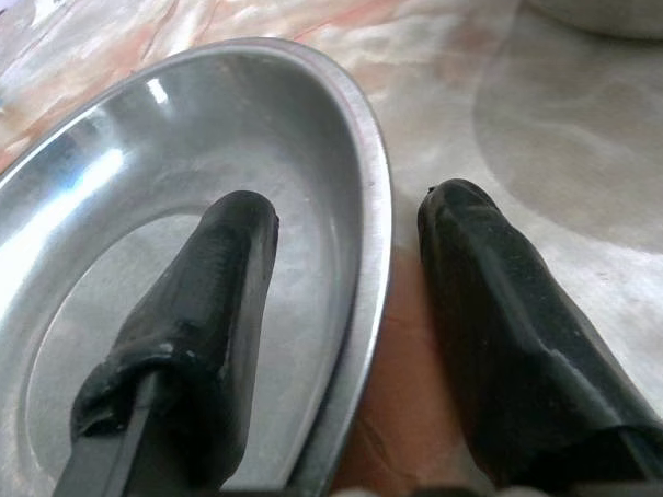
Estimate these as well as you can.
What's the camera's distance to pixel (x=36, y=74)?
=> about 34.9 cm
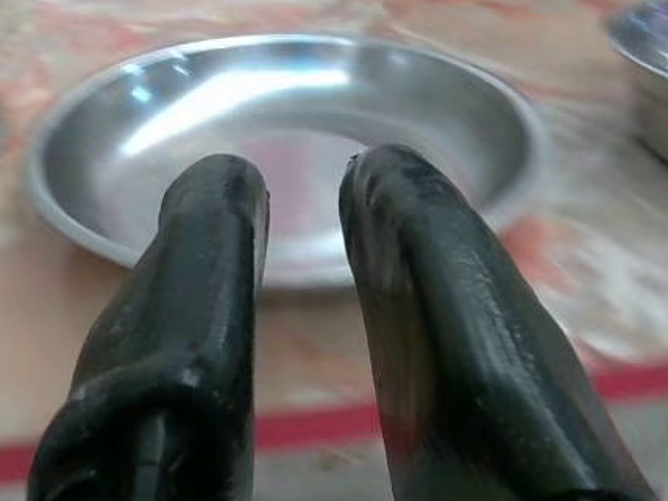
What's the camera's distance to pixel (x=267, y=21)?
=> about 42.8 cm
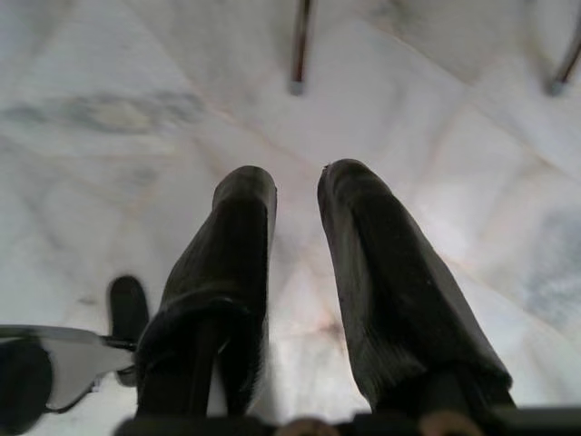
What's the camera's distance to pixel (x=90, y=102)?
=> about 67.4 cm
